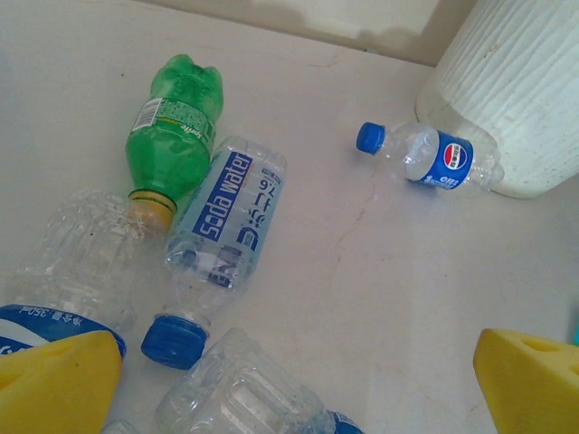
1. If a waterline drawn on the image rose steadily from its bottom edge, which of the green bottle at column 172, row 136 or the blue lettered label at column 223, row 215 would it reach last?
The green bottle
2. If the green bottle at column 172, row 136 must leave the photo by the nearest side, which way does it travel, right or left?
Left
3. If a loop walks image rows from top to bottom, which of the green bottle at column 172, row 136 or the blue lettered label at column 223, row 215 does it hit last?
The blue lettered label
4. If the green bottle at column 172, row 136 were moved across to the opposite side of the gripper, which way would it go in the image, left or right?
Right
